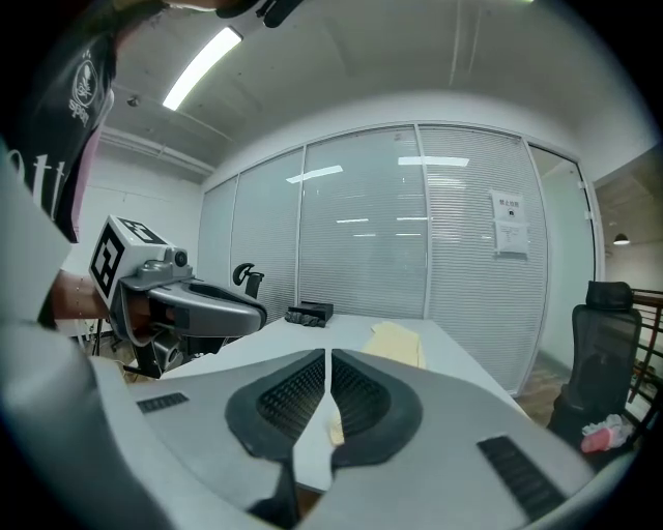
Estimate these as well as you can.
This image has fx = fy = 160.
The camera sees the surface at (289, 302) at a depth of 141 centimetres.
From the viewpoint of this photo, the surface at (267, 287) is 151 centimetres away.
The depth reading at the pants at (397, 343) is 62 centimetres.
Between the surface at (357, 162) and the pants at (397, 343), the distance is 135 centimetres.
